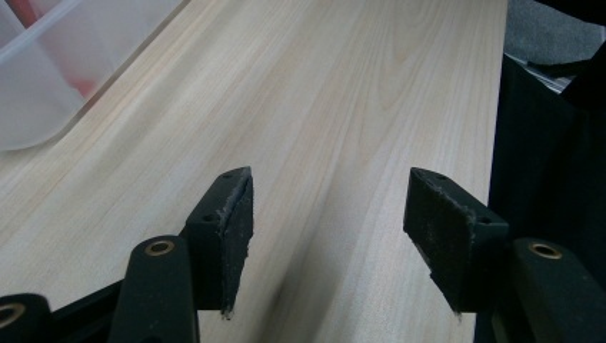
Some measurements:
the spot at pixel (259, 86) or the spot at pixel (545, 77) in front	The spot at pixel (259, 86).
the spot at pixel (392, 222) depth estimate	15.0 cm.
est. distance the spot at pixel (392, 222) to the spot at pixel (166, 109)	12.6 cm.
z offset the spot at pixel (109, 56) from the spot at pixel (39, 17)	3.1 cm.
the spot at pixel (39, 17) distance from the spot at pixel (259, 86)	9.4 cm.
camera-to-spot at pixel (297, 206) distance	14.6 cm.
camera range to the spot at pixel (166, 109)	15.7 cm.
